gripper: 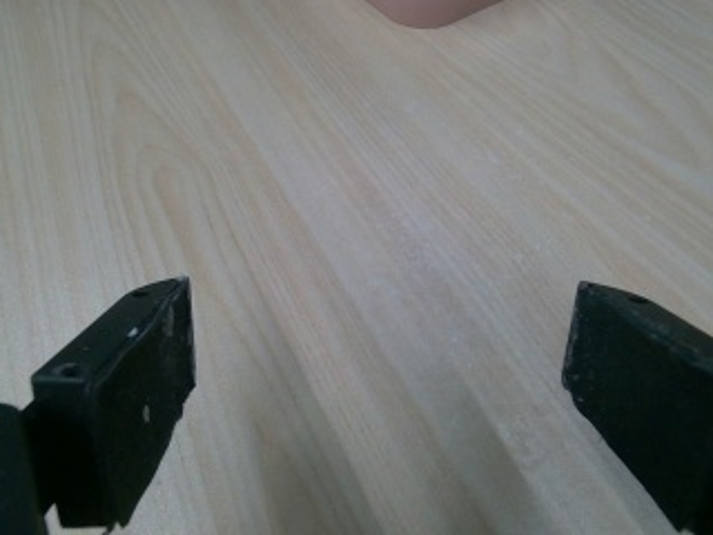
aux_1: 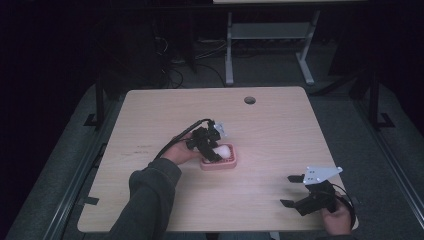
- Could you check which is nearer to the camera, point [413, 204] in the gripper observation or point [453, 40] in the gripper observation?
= point [413, 204] in the gripper observation
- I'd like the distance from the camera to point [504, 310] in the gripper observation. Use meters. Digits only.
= 0.144
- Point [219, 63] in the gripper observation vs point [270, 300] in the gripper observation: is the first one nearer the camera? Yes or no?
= no
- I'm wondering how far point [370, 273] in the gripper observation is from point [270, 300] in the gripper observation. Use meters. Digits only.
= 0.032
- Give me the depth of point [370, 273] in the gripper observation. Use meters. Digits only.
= 0.151
